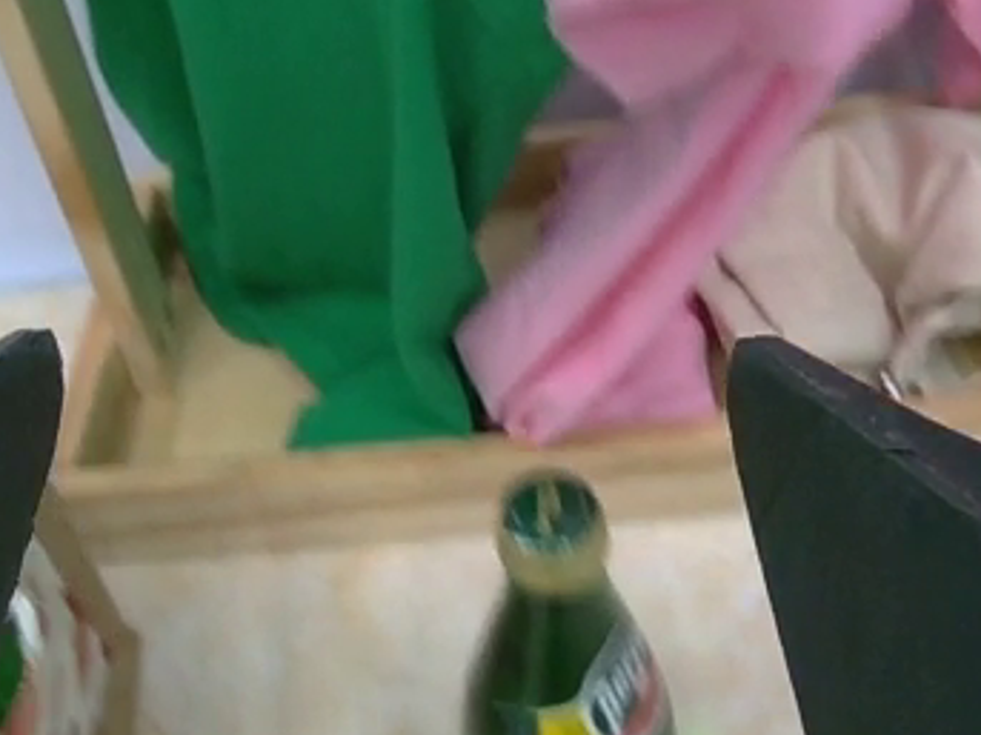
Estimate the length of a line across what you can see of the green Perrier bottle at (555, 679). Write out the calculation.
Real span: about 5.5 cm
Endpoints: (470, 679), (662, 679)
Span in pixels = 662 - 470 = 192 px
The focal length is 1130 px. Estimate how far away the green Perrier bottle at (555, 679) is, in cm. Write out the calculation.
Distance = focal length * real span / span in pixels = 1130 * 5.5 / 192 = 32.4 cm
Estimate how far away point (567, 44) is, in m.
0.32
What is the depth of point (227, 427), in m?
0.56
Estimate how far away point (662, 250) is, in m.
0.38
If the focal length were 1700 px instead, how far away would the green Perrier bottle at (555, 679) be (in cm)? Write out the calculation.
Distance = focal length * real span / span in pixels = 1700 * 5.5 / 192 = 48.7 cm
